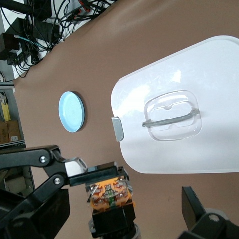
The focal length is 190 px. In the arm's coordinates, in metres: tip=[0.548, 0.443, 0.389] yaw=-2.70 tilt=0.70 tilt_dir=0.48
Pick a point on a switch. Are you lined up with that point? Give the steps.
Switch: pixel (110, 192)
Going straight down, the gripper lands at: (124, 190)
Offset right in the image ~ -0.008 m
Offset up in the image ~ -0.001 m
Image right, in the arm's axes = (cos(yaw), sin(yaw)) = (cos(-2.70), sin(-2.70)) = (-0.904, -0.427)
Image up, in the arm's axes = (-sin(yaw), cos(yaw)) = (0.427, -0.904)
Move = offset right * image right + offset up * image up = -0.008 * (-0.904, -0.427) + (-0.001) * (0.427, -0.904) = (0.007, 0.004) m
Goal = tip + move = (0.548, 0.443) + (0.007, 0.004) = (0.555, 0.447) m
Length of the move = sqrt(0.007**2 + 0.004**2) = 0.008 m
Lined up (within 0.02 m)? 0.008 < 0.02, so yes
